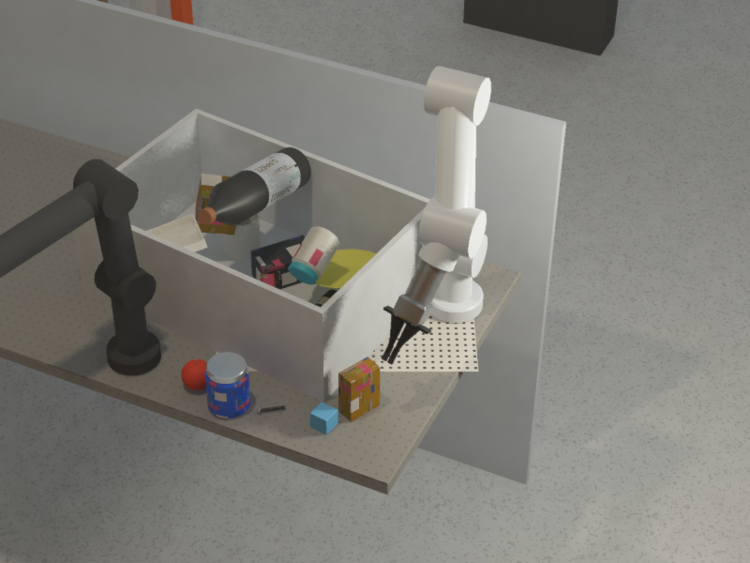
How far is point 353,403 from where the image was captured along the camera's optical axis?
9.335 feet

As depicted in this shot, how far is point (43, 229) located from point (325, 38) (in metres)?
2.962

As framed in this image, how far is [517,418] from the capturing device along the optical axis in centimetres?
370.4

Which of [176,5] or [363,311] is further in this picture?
[176,5]

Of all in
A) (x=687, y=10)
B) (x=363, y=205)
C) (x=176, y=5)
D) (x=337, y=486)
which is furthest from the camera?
(x=687, y=10)

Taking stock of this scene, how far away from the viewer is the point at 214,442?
12.909 feet

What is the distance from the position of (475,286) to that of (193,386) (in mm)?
615

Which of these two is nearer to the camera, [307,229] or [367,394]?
[367,394]

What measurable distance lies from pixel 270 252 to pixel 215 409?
0.419m

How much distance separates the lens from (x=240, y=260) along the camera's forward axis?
323.1cm

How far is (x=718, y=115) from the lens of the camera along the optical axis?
5105 mm

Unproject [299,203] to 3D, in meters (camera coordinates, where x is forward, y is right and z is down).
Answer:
(3.240, -0.158, -0.164)

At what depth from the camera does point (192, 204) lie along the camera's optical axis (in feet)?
11.083

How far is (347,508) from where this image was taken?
3.767m

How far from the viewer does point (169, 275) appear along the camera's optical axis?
9.733ft

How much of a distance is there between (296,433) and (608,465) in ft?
4.208

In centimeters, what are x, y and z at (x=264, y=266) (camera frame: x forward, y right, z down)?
(311.6, -22.2, -3.1)

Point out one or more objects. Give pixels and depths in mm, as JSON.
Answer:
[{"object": "block", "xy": [323, 418], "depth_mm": 2827}, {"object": "box", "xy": [359, 388], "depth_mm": 2833}]
